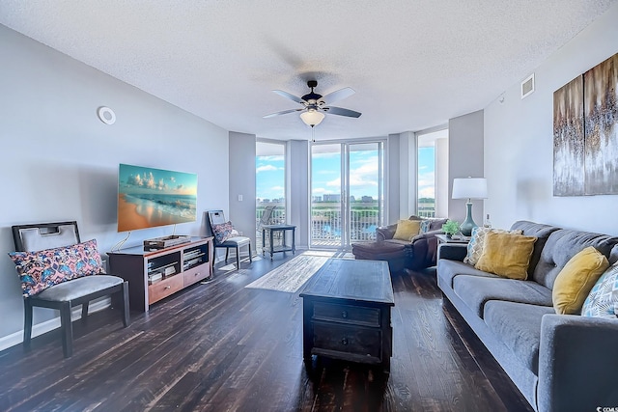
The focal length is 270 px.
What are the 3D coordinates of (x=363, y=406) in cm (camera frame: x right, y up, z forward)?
(30, -110, 150)

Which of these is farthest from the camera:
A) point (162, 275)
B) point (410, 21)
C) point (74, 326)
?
point (162, 275)

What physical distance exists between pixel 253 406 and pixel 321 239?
496 centimetres

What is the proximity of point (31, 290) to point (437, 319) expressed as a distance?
10.9 feet

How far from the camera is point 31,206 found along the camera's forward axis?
2281mm

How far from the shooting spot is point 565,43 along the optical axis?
2348 mm

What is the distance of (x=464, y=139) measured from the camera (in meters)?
4.40

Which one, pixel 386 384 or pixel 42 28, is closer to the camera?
pixel 386 384

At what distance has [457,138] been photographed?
448 centimetres

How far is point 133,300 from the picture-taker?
2.82m

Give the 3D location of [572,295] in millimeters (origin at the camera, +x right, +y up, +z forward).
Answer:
(1425, -486, 1480)

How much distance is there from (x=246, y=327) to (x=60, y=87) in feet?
9.01

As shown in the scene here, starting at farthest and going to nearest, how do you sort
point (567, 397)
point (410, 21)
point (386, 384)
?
point (410, 21)
point (386, 384)
point (567, 397)

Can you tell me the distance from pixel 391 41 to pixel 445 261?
2.21 m

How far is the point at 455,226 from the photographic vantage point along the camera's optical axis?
3.55m

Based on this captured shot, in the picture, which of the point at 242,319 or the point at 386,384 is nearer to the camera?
the point at 386,384

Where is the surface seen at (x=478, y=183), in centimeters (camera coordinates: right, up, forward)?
(213, 28, 344)

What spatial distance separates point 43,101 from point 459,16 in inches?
135

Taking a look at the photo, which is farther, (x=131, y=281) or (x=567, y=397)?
(x=131, y=281)

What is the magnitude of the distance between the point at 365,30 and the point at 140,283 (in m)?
3.12

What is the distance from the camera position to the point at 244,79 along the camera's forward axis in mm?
2967

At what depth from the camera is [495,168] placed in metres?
3.82

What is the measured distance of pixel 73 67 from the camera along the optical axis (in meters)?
2.57
